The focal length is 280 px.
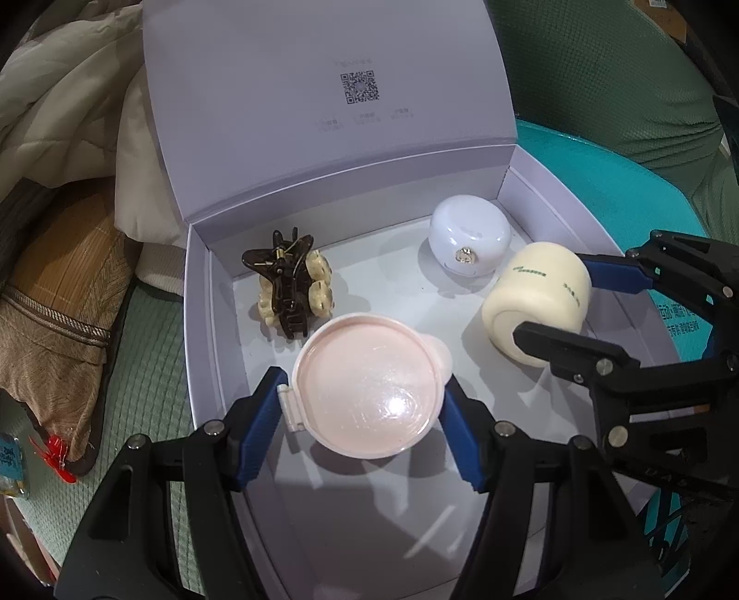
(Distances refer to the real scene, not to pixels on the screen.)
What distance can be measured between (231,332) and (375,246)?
10.2 centimetres

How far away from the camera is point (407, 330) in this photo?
11.1 cm

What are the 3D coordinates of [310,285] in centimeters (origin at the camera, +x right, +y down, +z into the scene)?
(-2.6, -0.6, 14.5)

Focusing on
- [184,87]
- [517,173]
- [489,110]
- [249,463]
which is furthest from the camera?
[517,173]

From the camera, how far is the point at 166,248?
159mm

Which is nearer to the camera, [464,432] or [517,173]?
[464,432]

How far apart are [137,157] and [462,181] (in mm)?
210

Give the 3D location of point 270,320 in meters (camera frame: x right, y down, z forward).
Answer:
(-0.046, 0.013, 0.141)

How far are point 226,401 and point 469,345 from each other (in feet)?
0.411

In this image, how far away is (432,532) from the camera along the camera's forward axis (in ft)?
0.324

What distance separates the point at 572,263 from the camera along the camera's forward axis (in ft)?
0.349

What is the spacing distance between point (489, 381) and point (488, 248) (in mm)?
72

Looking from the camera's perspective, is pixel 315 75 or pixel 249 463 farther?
pixel 315 75

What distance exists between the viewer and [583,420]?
0.388 feet

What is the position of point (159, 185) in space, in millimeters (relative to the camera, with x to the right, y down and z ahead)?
(-115, -63, 123)

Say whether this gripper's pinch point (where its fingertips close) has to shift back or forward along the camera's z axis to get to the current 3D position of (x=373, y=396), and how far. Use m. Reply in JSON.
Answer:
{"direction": "back", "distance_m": 0.030}

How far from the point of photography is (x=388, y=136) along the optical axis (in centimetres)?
13.8

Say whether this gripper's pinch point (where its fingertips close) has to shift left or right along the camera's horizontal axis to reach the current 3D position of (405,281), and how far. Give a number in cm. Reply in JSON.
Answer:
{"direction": "right", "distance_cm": 2.7}

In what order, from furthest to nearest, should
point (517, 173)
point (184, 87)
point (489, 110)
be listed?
point (517, 173) → point (489, 110) → point (184, 87)

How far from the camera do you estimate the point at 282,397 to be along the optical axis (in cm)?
9.8

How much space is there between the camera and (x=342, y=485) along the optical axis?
114mm

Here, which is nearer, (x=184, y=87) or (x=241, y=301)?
(x=184, y=87)

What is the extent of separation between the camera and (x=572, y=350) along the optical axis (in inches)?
3.39

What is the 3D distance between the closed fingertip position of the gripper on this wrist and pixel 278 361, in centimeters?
4.6

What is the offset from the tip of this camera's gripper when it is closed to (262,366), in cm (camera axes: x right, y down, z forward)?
(-5.3, 0.3, 1.4)

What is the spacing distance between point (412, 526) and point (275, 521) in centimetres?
6.4

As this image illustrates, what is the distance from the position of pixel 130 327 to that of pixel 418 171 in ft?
0.766
